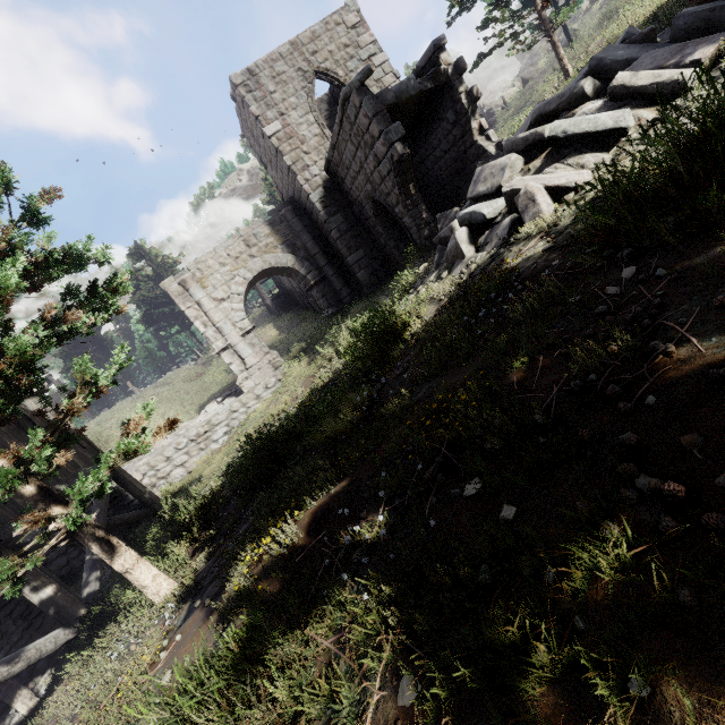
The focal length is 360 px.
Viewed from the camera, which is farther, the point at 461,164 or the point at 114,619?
the point at 461,164

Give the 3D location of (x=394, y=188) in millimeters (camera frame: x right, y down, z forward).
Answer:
(976, -5258, 10961)

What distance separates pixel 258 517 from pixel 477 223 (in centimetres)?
627

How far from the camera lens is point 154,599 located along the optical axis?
5.69 m

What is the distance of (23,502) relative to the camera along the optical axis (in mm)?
8203

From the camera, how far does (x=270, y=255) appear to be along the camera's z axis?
1703cm

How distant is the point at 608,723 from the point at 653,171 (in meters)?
4.02

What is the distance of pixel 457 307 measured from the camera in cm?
484

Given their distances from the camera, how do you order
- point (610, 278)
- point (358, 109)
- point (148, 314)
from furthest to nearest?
1. point (148, 314)
2. point (358, 109)
3. point (610, 278)

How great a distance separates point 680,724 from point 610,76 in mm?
8596

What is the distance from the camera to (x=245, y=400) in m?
16.1

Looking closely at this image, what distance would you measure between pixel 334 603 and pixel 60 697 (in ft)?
28.5

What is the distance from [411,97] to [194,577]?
12109 millimetres

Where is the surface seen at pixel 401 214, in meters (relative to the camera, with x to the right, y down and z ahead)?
(1.26, -4.76, 11.68)

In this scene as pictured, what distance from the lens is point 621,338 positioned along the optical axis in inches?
84.6

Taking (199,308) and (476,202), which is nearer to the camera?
(476,202)

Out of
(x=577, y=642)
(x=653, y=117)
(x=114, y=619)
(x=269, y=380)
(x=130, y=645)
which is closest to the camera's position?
(x=577, y=642)

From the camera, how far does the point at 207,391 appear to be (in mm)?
26719

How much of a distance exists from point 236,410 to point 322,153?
11.4m

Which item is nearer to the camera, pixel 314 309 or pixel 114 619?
pixel 114 619

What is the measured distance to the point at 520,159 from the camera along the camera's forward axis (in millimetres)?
6730

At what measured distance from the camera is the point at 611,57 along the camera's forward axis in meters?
6.09

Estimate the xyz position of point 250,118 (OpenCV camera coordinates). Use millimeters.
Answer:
(-4487, -9817, 14578)
